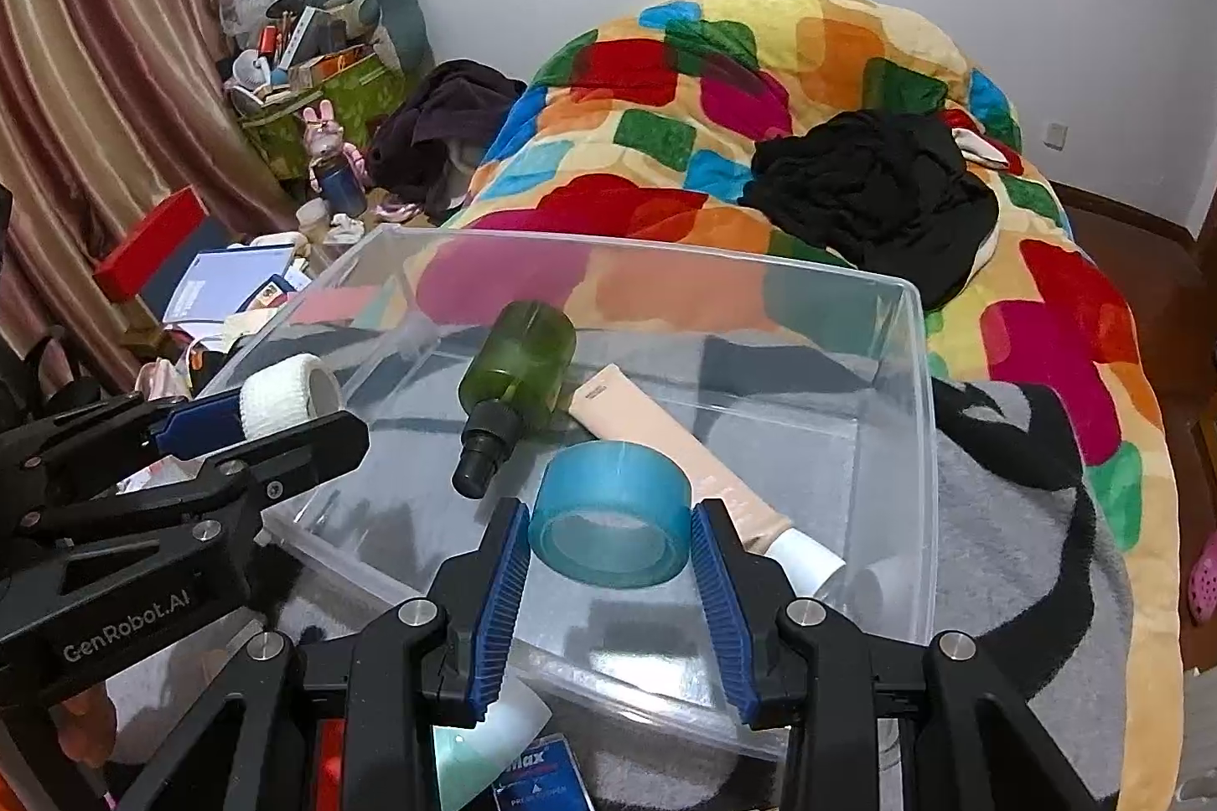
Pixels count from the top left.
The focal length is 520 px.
Input: Applying a synthetic depth-of-field filter focused right near the lens, which would lose less detail, the teal tape roll or the beige tube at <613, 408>?
Output: the teal tape roll
Input: If a point cloud filter discards everything beyond a cutoff distance, which of the teal tape roll or the green bottle at <510, 385> could survive while the other is cut?
Output: the teal tape roll
